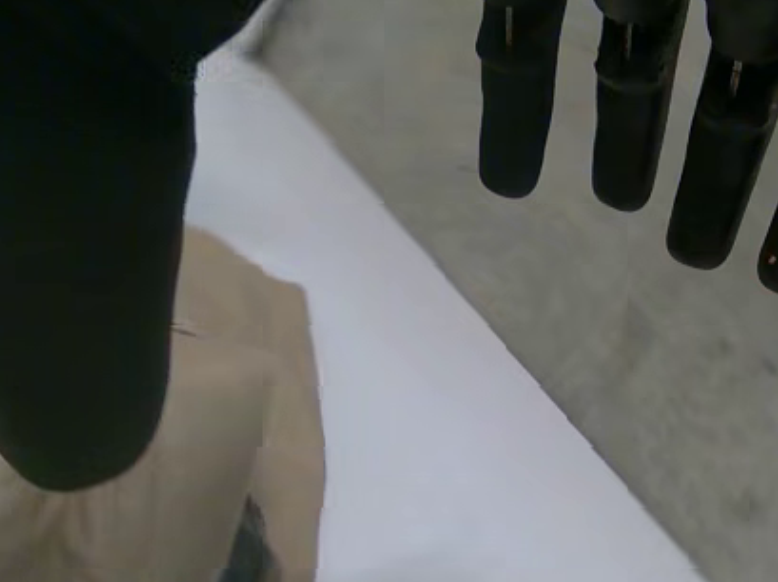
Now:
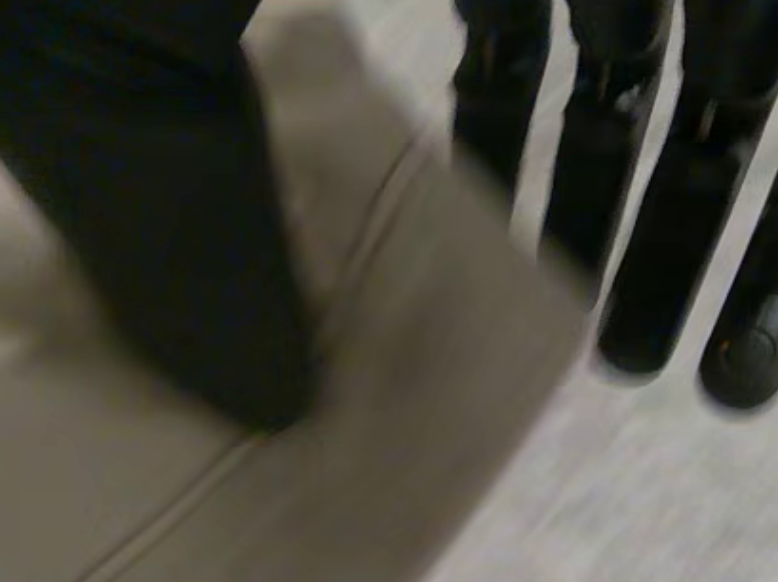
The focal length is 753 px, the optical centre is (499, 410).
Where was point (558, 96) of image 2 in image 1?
out of view
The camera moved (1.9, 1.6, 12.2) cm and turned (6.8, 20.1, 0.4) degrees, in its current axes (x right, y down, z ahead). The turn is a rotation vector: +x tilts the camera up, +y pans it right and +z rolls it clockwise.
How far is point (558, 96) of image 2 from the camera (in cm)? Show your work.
In image 1: out of view, so can't triangulate
Depth by eye ~ 54.2 cm
